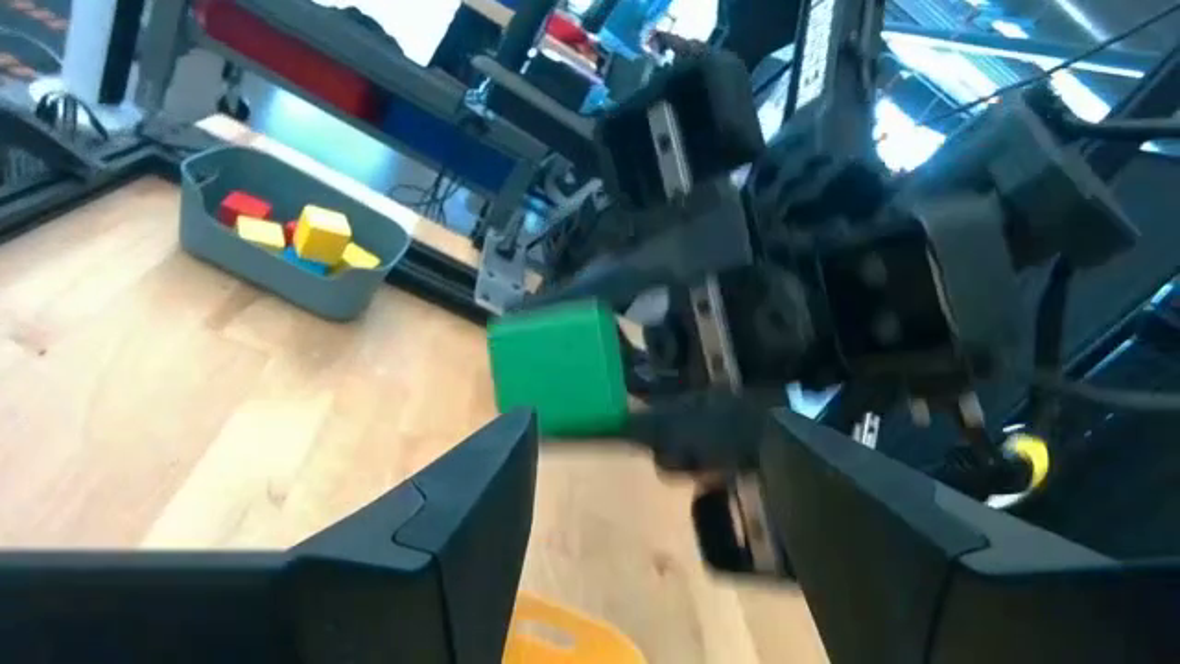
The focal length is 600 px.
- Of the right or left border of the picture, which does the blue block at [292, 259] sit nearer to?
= left
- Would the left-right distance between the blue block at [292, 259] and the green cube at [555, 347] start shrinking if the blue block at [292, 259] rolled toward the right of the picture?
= yes
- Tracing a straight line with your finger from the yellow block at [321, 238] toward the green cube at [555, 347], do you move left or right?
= right
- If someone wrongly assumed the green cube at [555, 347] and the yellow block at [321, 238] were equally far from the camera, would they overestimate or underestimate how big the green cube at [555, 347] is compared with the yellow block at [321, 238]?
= overestimate
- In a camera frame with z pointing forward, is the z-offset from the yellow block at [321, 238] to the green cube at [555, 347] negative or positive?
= negative
